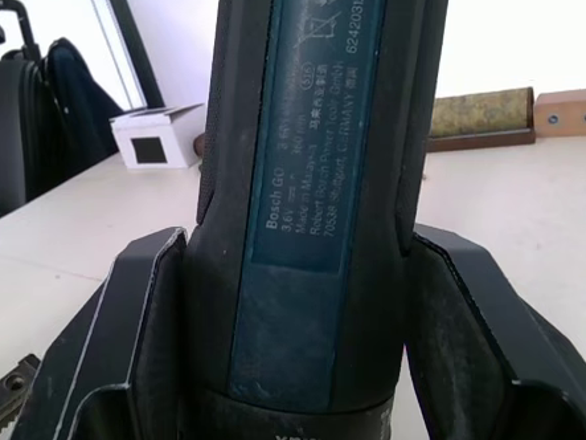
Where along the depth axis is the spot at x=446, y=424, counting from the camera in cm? I'd estimate 7 cm.
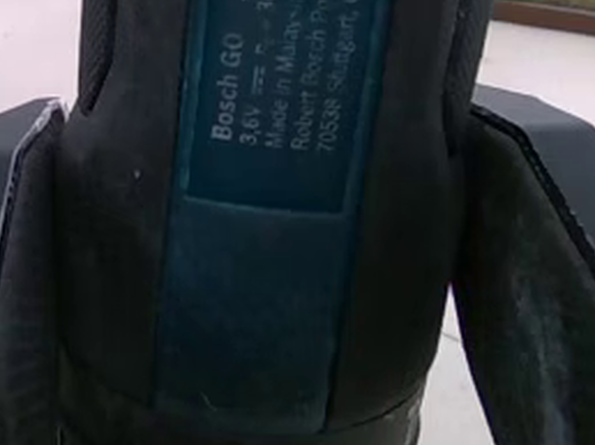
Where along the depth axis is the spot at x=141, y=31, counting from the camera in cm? I'd estimate 7 cm.
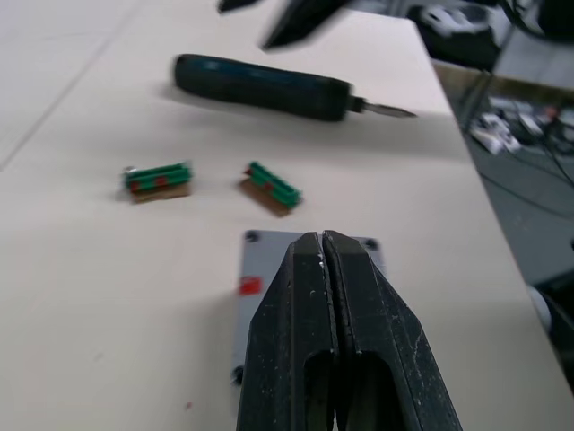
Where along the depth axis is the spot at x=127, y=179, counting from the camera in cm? I'd estimate 23 cm.
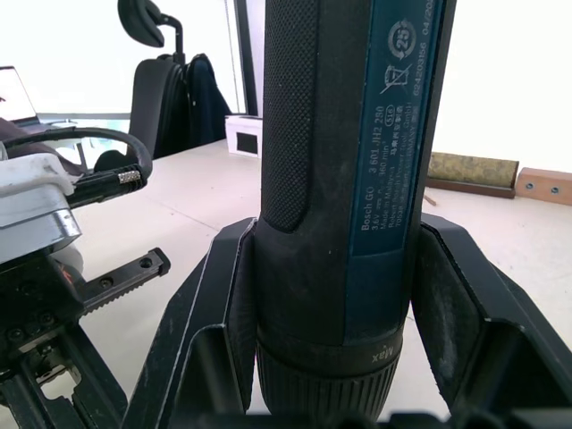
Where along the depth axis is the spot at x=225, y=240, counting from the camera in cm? I'd estimate 8 cm.
